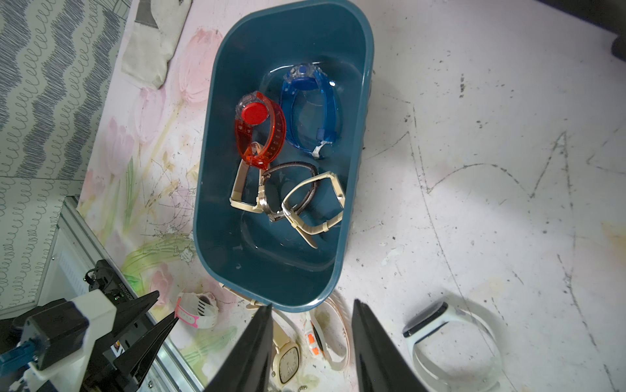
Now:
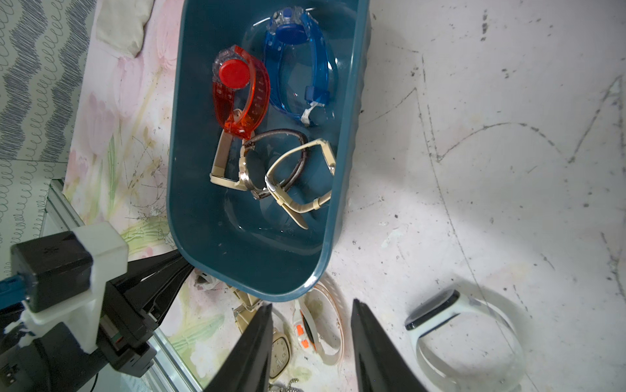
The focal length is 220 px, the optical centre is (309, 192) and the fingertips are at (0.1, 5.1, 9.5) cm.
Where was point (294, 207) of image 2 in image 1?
[306, 229]
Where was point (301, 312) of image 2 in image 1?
[311, 322]
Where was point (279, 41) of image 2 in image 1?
[293, 88]
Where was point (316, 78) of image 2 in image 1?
[326, 122]
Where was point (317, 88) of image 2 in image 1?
[326, 130]
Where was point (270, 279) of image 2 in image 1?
[285, 292]
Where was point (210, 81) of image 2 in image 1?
[233, 118]
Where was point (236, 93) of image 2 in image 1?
[254, 128]
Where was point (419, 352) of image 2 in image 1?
[415, 357]
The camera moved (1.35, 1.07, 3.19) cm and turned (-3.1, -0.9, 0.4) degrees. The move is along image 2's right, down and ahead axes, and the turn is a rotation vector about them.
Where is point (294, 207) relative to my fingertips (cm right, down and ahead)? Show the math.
Same point in image 1: (306, 229)
Lens distortion: small
Without the rotation = (306, 229) rotated by (3.1, 0.9, -0.4) degrees = (310, 217)
Parallax in x = 310 - 294 = 16 px
Pixels from centre = 310 - 309 = 1 px
Depth = (focal length × move right - pixels from centre × move ahead) / parallax = (220 × 1.35 - 1 × 3.19) / 16 = (297 - 3.19) / 16 = 293.81 / 16 = 18.4 cm
Right of the camera = (x - centre x) × depth / focal length = (294 - 309) × 18.4 / 220 = -1.3 cm
Down from the camera = (y - centre y) × depth / focal length = (207 - 192) × 18.4 / 220 = 1.3 cm
From the fingertips = (right, down, depth) - fingertips = (-1.3, 1.3, 18.4) - (0.1, 5.1, 9.5) = (-1.4, -3.8, 8.9) cm
Would the fingertips close on that exact spot? no
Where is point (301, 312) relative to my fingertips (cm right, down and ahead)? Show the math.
Same point in image 1: (311, 322)
Lens distortion: small
Without the rotation = (311, 322) rotated by (3.1, 0.9, -0.4) degrees = (315, 306)
Parallax in x = 315 - 301 = 14 px
Pixels from centre = 315 - 309 = 6 px
Depth = (focal length × move right - pixels from centre × move ahead) / parallax = (220 × 1.35 - 6 × 3.19) / 14 = (297 - 19.14) / 14 = 277.86 / 14 = 19.8 cm
Right of the camera ≈ -0.7 cm
Down from the camera ≈ 10.0 cm
From the fingertips = (right, down, depth) - fingertips = (-0.7, 10.0, 19.8) - (0.1, 5.1, 9.5) = (-0.8, 4.9, 10.3) cm
Would the fingertips close on that exact spot? no
